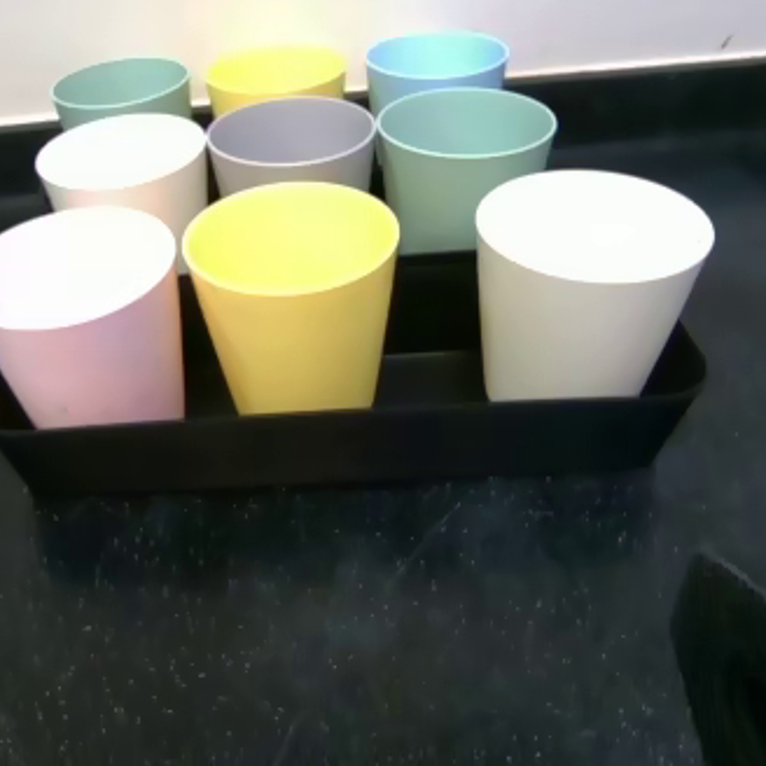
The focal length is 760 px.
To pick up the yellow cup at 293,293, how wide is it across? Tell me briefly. It's about 0.066 metres across.
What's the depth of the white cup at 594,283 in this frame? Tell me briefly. About 0.229 metres from the camera.
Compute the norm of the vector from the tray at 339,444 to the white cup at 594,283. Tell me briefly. Just about 0.100 metres.
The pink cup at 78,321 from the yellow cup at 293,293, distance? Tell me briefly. I get 0.067 metres.
